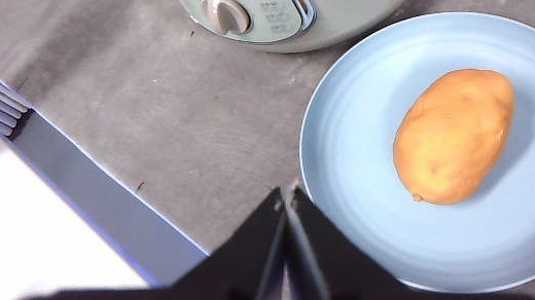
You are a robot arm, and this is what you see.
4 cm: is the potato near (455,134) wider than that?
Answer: yes
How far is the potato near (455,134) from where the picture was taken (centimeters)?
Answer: Somewhere near 27.2 cm.
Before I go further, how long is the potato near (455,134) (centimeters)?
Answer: Around 9.4 cm, longest side.
